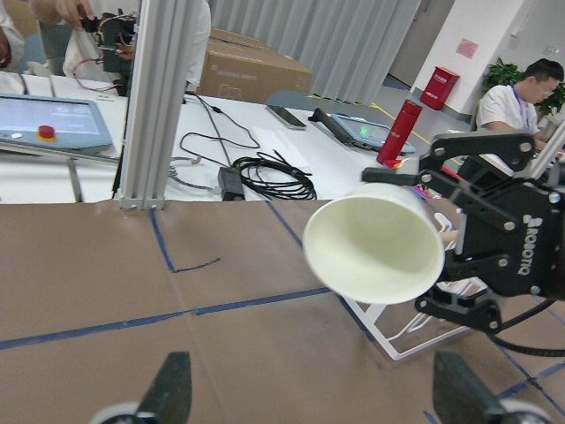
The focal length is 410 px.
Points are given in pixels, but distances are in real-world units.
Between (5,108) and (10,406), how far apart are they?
697 mm

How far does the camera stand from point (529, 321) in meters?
0.781

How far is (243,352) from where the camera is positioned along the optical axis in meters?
0.502

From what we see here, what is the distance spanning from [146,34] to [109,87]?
73.5cm

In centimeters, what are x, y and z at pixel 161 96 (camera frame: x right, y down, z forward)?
(-16.9, -16.0, 56.1)

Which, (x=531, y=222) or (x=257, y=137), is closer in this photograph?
(x=531, y=222)

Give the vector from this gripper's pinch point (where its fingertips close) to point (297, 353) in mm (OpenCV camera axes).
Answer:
(5, 123, 368)

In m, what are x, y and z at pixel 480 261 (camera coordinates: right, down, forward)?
(0.137, 0.034, 0.287)

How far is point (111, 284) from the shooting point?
1.691ft

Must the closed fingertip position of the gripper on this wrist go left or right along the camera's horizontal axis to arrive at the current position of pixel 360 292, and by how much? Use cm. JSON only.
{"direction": "right", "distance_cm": 4.4}

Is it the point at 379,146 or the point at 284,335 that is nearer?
the point at 284,335

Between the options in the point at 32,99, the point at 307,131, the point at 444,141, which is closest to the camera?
the point at 444,141

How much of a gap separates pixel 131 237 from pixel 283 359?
278mm

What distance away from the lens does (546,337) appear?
2.472 ft

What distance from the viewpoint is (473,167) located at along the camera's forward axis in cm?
29.8

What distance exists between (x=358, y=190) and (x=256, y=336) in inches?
11.61

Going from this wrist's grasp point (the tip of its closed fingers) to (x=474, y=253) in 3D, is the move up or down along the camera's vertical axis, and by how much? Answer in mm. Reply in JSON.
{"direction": "up", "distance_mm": 30}

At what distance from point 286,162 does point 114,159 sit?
45.8 cm

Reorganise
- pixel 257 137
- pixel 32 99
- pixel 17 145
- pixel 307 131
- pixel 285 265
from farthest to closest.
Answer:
pixel 307 131, pixel 257 137, pixel 32 99, pixel 17 145, pixel 285 265

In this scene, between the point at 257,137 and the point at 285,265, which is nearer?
the point at 285,265

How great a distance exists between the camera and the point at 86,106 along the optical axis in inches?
37.87

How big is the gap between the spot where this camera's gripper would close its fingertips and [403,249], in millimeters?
166

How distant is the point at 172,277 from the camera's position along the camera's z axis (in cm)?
56.0

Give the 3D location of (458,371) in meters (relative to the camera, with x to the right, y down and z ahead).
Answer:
(0.055, 0.050, 0.129)

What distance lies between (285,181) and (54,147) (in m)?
0.516

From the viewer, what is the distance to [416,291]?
285 mm

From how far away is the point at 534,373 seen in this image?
2.166ft
